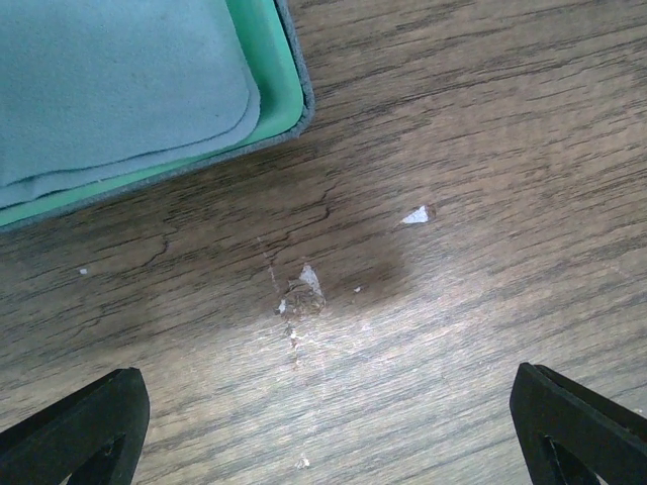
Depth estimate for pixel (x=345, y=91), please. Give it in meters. Around 0.106 meters.
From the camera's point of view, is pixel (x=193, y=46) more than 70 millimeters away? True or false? True
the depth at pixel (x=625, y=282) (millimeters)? I'd estimate 139 millimeters.
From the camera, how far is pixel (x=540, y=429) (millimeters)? Close to 83 millimeters.
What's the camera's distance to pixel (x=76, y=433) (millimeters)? The camera is 70 millimeters from pixel (x=76, y=433).
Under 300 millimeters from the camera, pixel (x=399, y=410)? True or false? True
